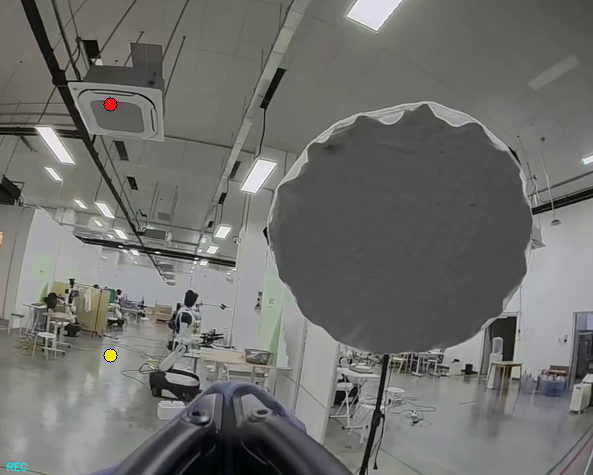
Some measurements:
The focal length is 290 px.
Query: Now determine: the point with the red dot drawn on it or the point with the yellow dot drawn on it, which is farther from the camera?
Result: the point with the yellow dot drawn on it
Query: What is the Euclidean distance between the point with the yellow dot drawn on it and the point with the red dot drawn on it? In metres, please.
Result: 4.73 m
